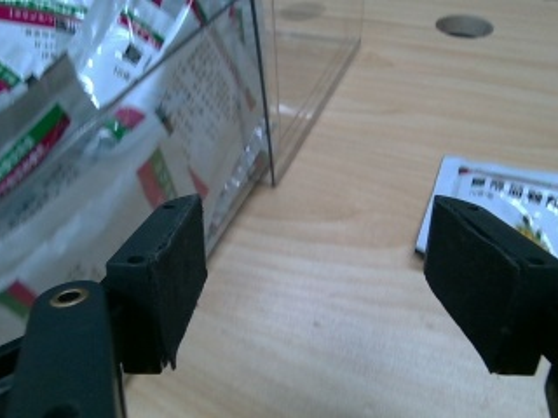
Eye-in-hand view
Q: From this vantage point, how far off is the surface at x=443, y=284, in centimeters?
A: Roughly 9.2 centimeters.
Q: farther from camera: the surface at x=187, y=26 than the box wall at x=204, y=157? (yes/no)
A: no
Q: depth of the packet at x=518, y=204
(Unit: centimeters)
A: About 18.8 centimeters.
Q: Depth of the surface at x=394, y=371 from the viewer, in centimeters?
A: That's 15.1 centimeters.
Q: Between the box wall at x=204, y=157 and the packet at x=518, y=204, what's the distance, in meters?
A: ~0.156 meters
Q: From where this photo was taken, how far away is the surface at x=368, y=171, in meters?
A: About 0.224 meters from the camera.
